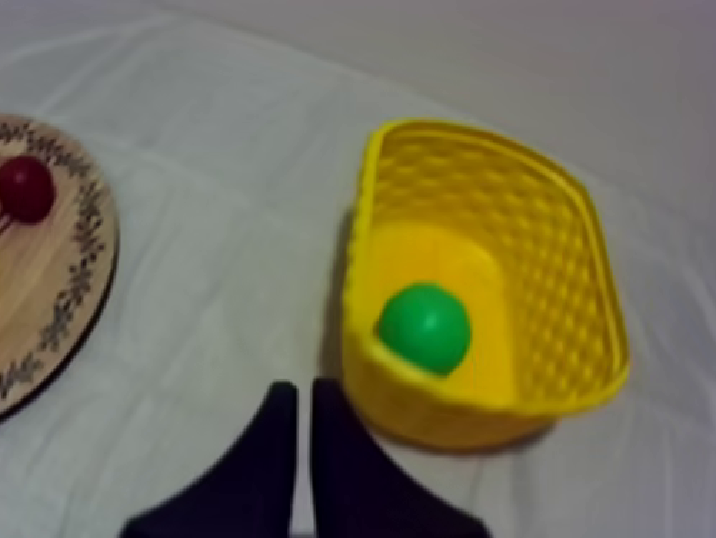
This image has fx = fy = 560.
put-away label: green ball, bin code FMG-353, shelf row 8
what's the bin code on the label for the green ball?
FMG-353
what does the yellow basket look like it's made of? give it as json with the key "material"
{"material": "plastic"}
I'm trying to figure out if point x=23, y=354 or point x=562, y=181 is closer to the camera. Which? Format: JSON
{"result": "point x=23, y=354"}
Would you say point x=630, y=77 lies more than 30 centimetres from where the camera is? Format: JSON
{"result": true}
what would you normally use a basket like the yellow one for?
holding or storing small things
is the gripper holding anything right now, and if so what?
nothing, it's empty
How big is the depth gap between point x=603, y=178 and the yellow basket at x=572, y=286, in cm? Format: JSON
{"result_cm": 19.4}
